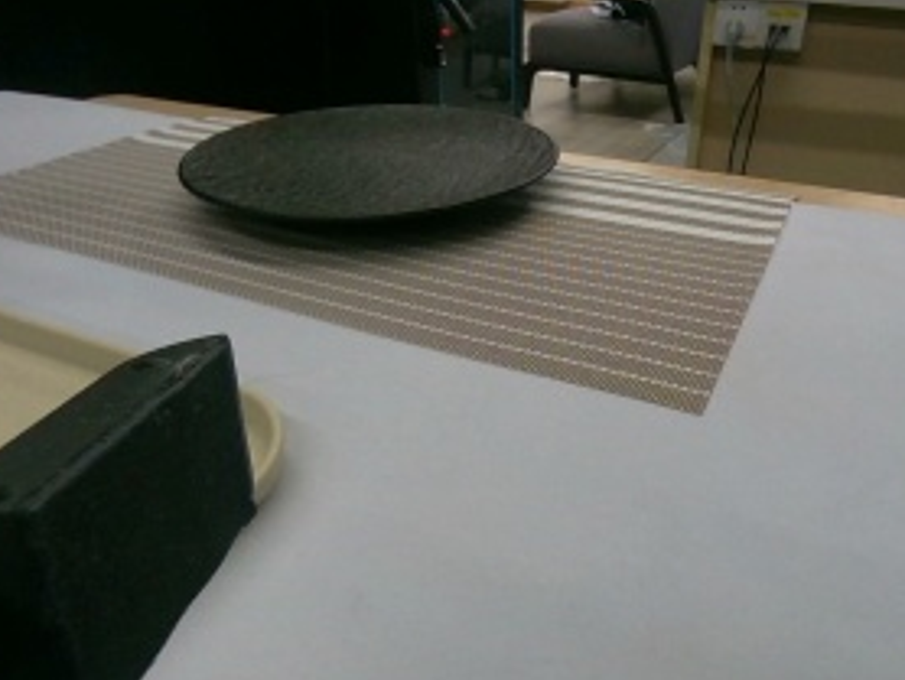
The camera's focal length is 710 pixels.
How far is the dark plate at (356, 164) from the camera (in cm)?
38.4
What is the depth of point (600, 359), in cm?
26.5
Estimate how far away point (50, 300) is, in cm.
30.3
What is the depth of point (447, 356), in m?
0.267
